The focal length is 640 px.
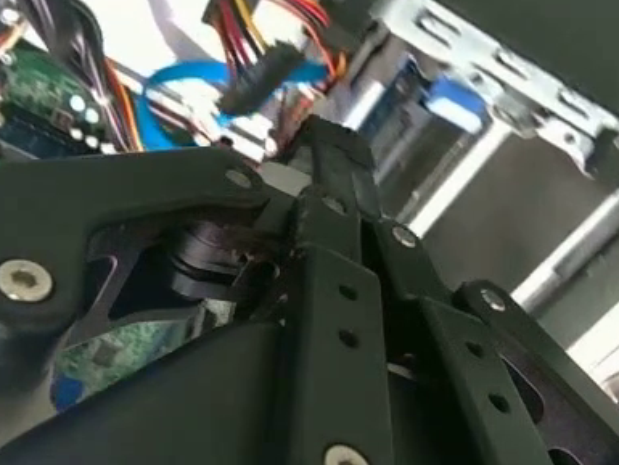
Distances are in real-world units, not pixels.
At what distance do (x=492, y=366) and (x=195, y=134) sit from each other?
236 millimetres

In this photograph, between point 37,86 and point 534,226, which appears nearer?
point 534,226

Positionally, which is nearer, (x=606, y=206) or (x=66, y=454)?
(x=66, y=454)

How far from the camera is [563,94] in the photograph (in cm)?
17.7

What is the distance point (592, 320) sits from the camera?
21.6cm

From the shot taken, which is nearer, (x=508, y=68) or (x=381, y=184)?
(x=508, y=68)

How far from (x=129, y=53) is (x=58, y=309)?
1.005ft

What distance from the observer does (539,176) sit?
0.886 ft

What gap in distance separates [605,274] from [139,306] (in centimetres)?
15.6

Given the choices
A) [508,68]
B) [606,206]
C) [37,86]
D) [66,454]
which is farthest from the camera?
[37,86]

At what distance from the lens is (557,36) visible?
0.163 m

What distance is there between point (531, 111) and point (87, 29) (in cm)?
18.5

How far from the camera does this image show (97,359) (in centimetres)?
45.5

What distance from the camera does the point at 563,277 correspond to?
8.34 inches

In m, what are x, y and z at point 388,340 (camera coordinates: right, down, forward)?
(0.014, 0.019, 0.114)

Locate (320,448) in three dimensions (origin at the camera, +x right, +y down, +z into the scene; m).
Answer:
(0.001, 0.021, 0.065)

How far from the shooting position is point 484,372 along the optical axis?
91 mm

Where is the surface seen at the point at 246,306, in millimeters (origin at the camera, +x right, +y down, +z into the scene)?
(-11, 13, 112)

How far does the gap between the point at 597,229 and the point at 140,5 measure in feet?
0.825

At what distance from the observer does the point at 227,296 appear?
0.111m

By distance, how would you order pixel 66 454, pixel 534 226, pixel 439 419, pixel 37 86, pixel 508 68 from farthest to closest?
1. pixel 37 86
2. pixel 534 226
3. pixel 508 68
4. pixel 439 419
5. pixel 66 454

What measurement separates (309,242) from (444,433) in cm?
3.4

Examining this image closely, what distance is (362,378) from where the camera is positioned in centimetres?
7.7
